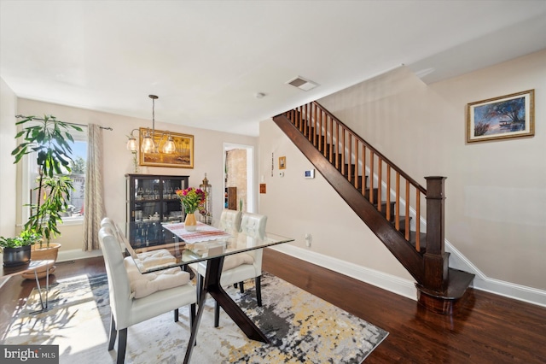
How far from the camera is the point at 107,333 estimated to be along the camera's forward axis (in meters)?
1.94

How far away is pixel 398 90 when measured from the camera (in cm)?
342

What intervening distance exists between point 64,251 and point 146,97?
286cm

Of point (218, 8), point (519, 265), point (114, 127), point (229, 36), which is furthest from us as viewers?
point (114, 127)

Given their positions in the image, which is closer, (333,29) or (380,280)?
(333,29)

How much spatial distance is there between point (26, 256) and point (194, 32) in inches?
105

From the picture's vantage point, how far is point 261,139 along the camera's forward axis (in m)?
4.85

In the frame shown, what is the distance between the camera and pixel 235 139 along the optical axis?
5840 millimetres

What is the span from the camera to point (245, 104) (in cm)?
379

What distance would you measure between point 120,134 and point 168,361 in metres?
3.97

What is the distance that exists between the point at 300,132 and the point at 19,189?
4.38 m

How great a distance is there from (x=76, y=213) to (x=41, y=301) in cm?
205

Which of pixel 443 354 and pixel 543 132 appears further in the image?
pixel 543 132

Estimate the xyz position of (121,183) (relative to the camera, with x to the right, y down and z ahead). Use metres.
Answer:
(-2.79, 0.02, 4.23)

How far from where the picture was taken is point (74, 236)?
12.6 feet

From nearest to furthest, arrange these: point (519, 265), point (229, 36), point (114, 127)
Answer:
point (229, 36) < point (519, 265) < point (114, 127)

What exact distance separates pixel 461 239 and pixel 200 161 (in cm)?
481

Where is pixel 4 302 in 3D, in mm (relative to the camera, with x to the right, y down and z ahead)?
(-2814, 1266, 2406)

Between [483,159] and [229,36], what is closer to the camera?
[229,36]

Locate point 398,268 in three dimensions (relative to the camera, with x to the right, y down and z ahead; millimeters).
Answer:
(1490, 1025, 2717)

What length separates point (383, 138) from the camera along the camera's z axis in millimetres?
3605

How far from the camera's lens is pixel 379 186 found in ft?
9.22

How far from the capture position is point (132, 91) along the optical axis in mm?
3162
